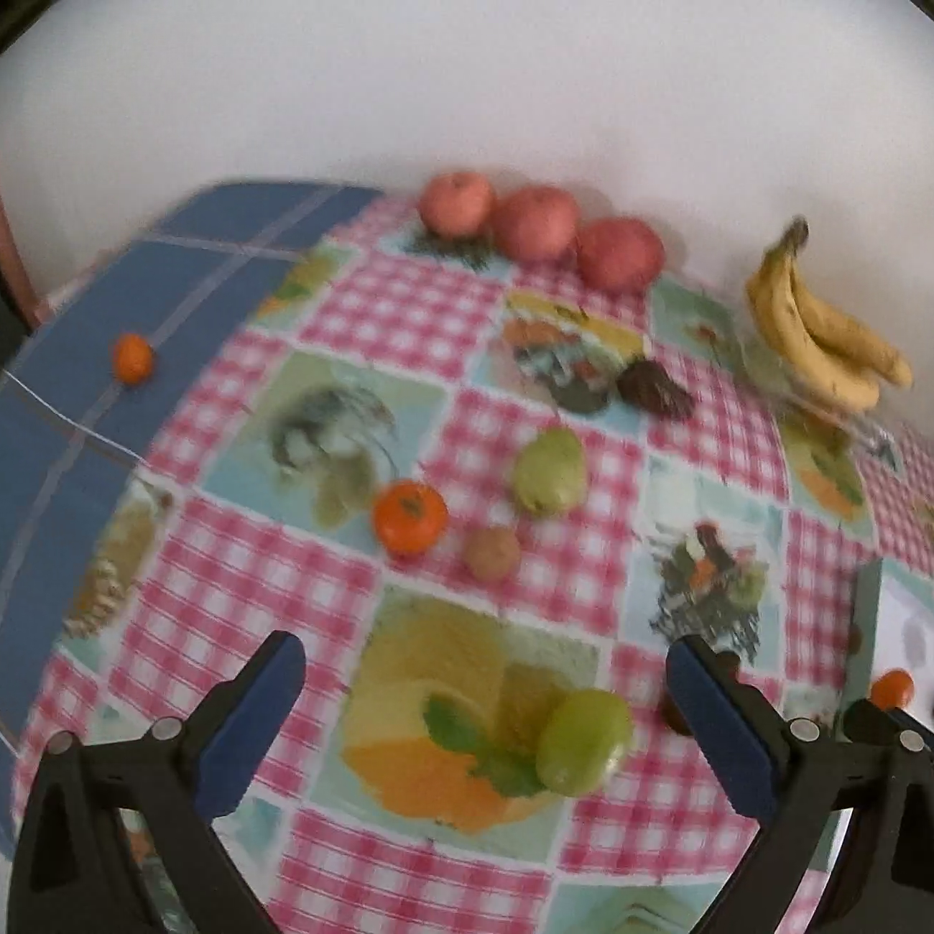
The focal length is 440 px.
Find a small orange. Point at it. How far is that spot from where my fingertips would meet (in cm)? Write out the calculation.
Where the fingertips would meet: pixel (482, 620), depth ≈ 13.1 cm
Small orange: pixel (409, 514), depth ≈ 19.7 cm
Forward = object depth − fingertip depth = 19.7 − 13.1 = 6.6 cm
Right of the fingertips ≈ -3.3 cm
Down from the fingertips ≈ -3.1 cm
Total distance = √(forward² + right² + down²) = √(6.6² + (-3.3)² + (-3.1)²) = 8.0 cm
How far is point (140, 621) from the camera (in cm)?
17.6
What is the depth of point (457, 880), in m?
0.148
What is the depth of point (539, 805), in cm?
17.1
